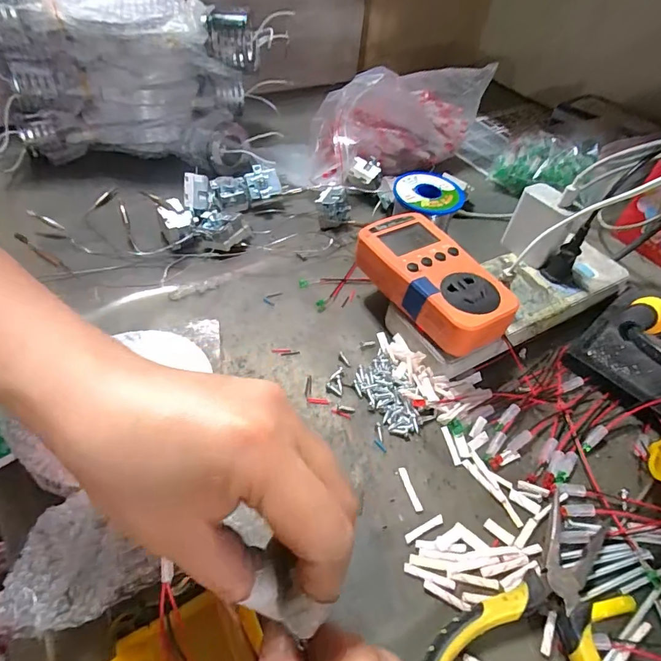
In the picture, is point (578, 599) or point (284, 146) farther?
point (284, 146)

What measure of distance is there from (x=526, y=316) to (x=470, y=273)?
68 millimetres

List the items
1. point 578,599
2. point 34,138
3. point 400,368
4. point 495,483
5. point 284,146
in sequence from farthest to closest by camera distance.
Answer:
point 284,146
point 34,138
point 400,368
point 495,483
point 578,599

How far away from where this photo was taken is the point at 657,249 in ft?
1.495

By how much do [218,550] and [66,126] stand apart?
488mm

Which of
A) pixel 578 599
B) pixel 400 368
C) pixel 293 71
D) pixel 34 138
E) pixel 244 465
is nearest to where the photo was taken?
pixel 244 465

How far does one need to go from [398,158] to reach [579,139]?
0.209 m

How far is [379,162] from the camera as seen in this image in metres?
0.484

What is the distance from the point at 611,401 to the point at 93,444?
13.85 inches

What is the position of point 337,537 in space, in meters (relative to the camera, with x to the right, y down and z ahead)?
(0.002, 0.065, 0.137)

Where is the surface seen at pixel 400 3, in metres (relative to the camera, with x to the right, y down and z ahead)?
(0.108, -0.502, 0.668)

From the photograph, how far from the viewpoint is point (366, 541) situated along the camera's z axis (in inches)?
10.04

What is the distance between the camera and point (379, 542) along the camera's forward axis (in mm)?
256

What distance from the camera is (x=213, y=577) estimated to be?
14.8cm

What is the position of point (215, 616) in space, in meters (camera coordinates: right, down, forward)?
(-0.059, 0.146, 0.222)

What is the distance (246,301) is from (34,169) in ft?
0.996

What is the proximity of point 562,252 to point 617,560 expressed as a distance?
23.1cm

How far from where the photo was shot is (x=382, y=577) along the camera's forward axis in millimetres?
243

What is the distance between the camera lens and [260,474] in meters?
0.136

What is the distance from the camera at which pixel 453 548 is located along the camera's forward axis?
0.256m

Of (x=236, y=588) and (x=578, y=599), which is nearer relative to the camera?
(x=236, y=588)

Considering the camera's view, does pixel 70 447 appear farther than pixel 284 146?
No

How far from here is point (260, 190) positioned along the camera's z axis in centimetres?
45.0
